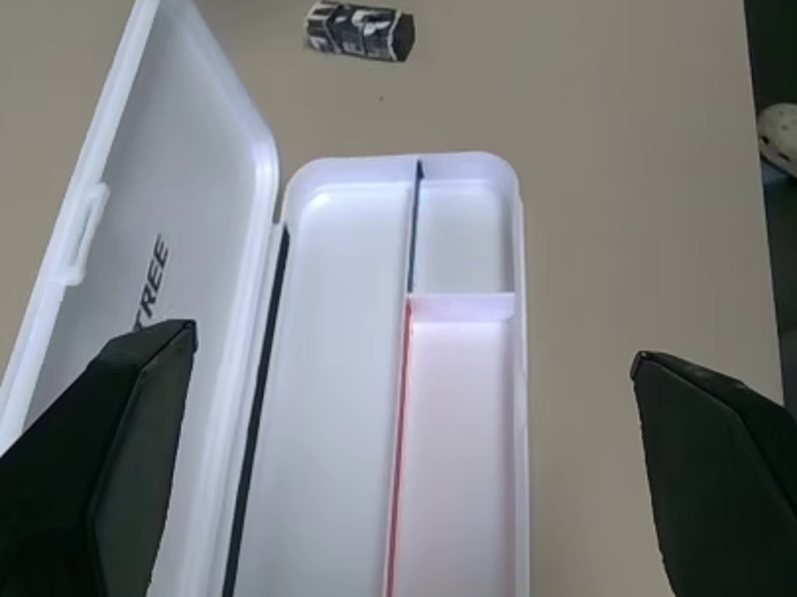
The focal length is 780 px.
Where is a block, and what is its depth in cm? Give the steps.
Location: (363, 32)
Edge pixels: (305, 24), (414, 38)
Size in pixels = √((414 − 305)² + (38 − 24)²) = 110 px
Actual size ≈ 4.8 cm
Depth = focal length × actual size / size in pixels = 780 × 4.8 / 110 = 34.0 cm
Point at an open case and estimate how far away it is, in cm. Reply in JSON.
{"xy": [461, 454], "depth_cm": 23.7}
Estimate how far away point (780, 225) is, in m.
1.14
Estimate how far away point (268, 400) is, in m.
0.25
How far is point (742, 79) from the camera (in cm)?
29.6
